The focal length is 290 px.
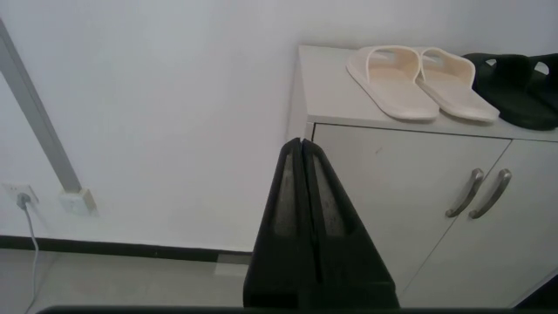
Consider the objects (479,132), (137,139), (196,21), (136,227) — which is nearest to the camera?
(479,132)

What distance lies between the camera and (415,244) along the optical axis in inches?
17.96

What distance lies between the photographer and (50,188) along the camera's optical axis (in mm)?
732

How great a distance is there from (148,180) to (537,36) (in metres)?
0.898

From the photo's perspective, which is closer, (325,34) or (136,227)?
(325,34)

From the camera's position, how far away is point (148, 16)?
0.503 m

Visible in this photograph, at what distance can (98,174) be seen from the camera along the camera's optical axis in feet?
2.316

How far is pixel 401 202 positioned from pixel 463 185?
8.3cm

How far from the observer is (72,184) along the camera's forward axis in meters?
0.714

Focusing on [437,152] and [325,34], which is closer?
[437,152]

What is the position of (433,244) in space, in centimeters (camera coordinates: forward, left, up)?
(45.6, -25.7, -13.9)

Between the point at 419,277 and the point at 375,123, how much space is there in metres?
0.367

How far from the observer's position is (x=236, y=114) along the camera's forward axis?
0.611 m

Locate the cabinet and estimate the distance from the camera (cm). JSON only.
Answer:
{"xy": [393, 166], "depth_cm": 35.4}

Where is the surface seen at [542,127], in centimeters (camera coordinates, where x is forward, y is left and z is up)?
(33.6, -32.2, 3.8)

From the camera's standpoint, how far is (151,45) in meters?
0.531

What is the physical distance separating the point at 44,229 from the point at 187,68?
0.694 metres

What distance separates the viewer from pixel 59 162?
671 millimetres
